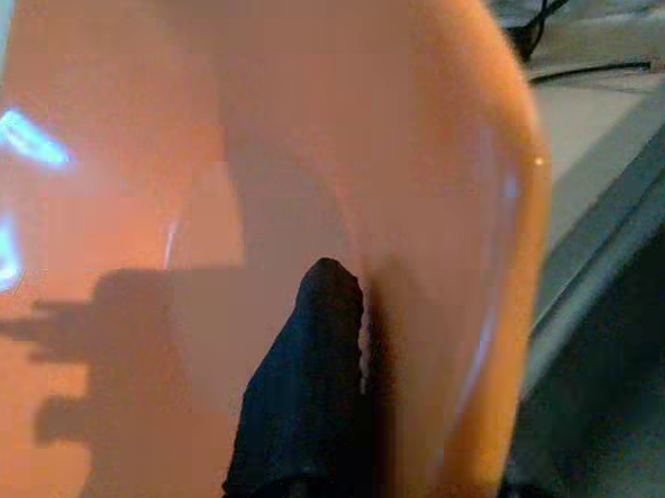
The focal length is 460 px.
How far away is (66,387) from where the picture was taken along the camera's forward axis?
0.162 metres

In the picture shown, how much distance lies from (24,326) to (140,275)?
4.7cm

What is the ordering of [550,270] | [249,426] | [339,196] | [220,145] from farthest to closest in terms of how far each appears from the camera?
[550,270] → [220,145] → [339,196] → [249,426]

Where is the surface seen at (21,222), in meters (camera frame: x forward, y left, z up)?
(0.172, 0.119, 0.010)

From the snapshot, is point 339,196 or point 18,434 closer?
point 339,196

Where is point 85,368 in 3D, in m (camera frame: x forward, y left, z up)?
(0.165, 0.091, -0.044)

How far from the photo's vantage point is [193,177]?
15.6 cm

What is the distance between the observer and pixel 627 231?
26.3cm

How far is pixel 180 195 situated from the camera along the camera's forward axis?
161mm

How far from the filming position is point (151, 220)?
0.554 feet

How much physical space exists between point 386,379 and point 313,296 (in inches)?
0.74

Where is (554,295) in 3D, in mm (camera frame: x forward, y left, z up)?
(242, -120, -25)

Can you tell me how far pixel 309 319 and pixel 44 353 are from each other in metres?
0.143

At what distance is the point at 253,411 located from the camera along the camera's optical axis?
0.065m

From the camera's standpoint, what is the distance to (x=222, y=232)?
14.6 centimetres

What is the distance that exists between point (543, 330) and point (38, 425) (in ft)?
0.728

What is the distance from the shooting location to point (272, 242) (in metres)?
0.127

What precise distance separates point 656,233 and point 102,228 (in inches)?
11.52

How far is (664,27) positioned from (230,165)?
0.380 meters

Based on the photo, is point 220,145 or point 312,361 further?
point 220,145

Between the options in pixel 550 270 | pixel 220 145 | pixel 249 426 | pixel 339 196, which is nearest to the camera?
pixel 249 426

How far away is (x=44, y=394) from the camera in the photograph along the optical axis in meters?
0.160

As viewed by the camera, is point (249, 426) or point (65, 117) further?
point (65, 117)
